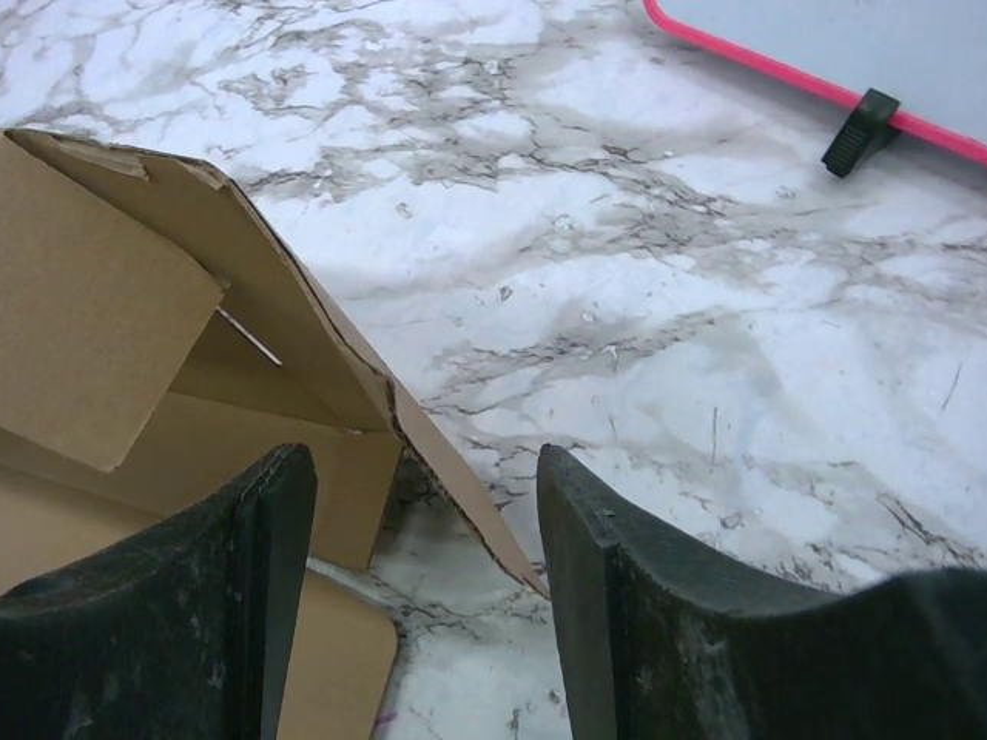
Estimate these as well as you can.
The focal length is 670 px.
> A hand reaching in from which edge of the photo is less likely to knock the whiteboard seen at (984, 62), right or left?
left
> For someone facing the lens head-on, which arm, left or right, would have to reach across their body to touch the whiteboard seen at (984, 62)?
right
